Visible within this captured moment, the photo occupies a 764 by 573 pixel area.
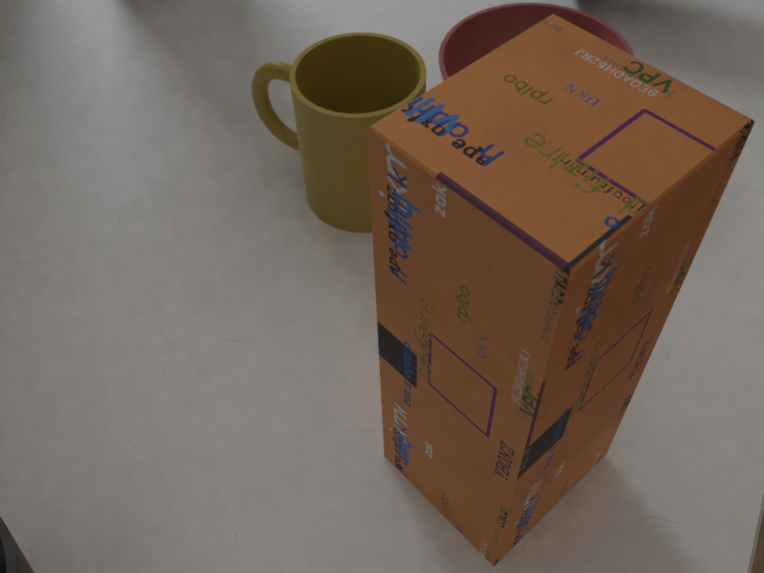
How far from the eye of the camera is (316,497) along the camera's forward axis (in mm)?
360

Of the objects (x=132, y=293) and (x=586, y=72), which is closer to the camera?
(x=586, y=72)

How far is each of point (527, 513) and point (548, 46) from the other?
0.608 feet

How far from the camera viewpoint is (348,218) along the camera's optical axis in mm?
451

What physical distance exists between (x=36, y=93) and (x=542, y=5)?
1.157 ft

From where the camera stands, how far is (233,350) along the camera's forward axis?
0.411 m

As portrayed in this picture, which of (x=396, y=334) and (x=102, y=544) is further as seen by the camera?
(x=102, y=544)

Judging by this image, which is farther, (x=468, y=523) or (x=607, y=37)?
(x=607, y=37)

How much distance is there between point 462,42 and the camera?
520mm

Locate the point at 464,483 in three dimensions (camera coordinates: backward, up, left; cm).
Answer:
(-30.9, -7.8, -3.2)

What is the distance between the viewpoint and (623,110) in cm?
21.3

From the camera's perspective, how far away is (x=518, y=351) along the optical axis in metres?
0.217

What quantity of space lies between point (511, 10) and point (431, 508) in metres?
0.339

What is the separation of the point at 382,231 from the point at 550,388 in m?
0.069

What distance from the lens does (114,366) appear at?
40.6cm

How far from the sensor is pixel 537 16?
52.9 centimetres

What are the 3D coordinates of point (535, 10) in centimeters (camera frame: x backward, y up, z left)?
(-52.7, 18.5, -10.3)

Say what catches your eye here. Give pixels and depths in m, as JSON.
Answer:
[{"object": "box", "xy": [532, 265], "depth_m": 0.189}]
